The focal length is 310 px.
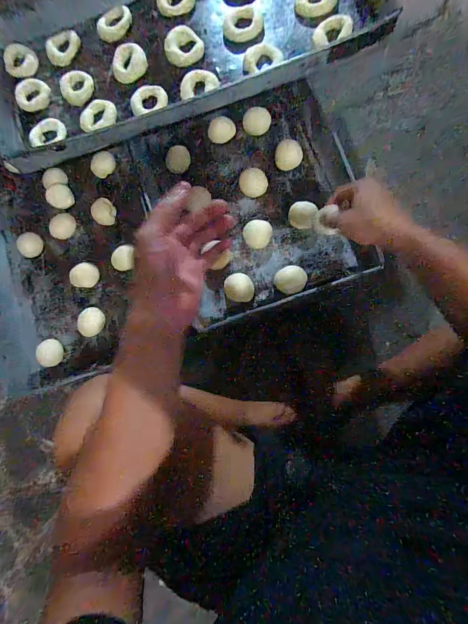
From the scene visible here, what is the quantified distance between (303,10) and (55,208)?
2.254 feet

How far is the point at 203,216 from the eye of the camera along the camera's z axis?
2.216ft

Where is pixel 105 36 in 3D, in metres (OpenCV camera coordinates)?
(-0.289, -0.617, 0.696)

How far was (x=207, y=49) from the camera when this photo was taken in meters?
0.66

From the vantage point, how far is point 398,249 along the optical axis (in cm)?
51.5

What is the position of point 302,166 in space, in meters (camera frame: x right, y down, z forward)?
(0.145, -0.305, 0.655)

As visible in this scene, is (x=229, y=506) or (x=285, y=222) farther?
(x=285, y=222)

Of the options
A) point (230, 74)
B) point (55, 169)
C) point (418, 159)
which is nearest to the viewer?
point (418, 159)

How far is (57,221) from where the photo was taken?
715mm

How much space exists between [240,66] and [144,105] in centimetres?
21.2

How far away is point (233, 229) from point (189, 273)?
13.4 cm

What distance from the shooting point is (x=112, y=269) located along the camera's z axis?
694mm

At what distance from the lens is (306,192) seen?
65.0cm

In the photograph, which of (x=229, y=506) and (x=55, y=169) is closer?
(x=229, y=506)

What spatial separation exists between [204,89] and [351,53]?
28.7 cm

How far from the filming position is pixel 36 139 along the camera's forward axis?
0.66m

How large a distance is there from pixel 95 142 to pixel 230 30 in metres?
0.37

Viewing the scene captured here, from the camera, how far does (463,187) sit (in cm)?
46.9

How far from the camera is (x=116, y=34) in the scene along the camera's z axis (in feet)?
2.29

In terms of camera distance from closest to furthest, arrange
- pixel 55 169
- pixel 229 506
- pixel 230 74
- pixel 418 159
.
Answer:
1. pixel 229 506
2. pixel 418 159
3. pixel 230 74
4. pixel 55 169

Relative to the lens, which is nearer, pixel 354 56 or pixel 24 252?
pixel 354 56

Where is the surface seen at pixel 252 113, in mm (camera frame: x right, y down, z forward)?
(39, -417, 653)

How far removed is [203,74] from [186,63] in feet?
0.22
